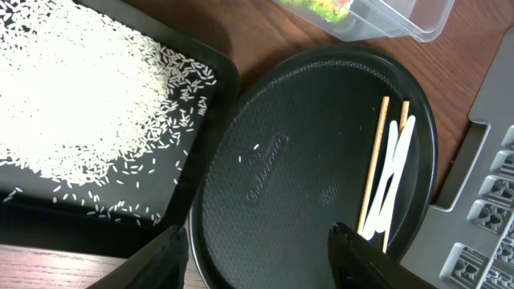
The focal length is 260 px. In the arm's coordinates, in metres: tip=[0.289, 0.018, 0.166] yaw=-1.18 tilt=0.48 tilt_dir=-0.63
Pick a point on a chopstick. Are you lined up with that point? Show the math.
Chopstick: at (382, 116)
Spot straight below the gripper: (184, 144)
Offset right in the picture ≈ 0.253 m
Offset up in the picture ≈ 0.020 m
Picture right, in the arm's axes = (cos(yaw), sin(yaw)) = (cos(-1.18), sin(-1.18)) = (0.381, -0.925)
Picture up, in the arm's axes = (-sin(yaw), cos(yaw)) = (0.925, 0.381)
Move = offset right × picture right + offset up × picture up = 0.253 × (0.381, -0.925) + 0.020 × (0.925, 0.381) = (0.115, -0.226) m
Goal = tip + move = (0.289, 0.018) + (0.115, -0.226) = (0.404, -0.208) m
Length of the move = √(0.115² + (-0.226)²) = 0.254 m
Lined up (within 0.02 m)? 0.254 ≥ 0.02, so no
